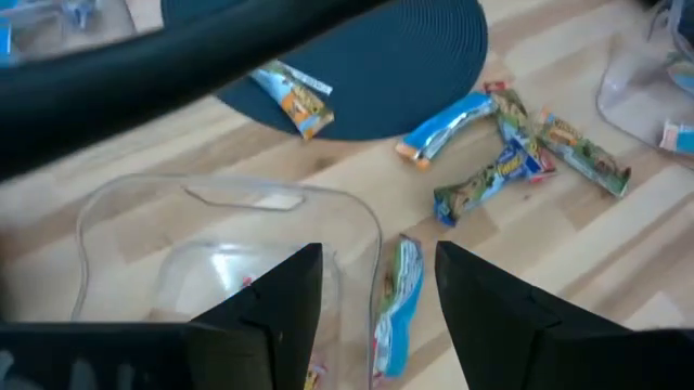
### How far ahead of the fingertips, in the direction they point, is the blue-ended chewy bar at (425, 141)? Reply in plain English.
The blue-ended chewy bar at (425, 141) is 25.0 cm ahead.

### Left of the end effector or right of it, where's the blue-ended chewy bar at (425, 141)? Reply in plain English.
Hmm, right.

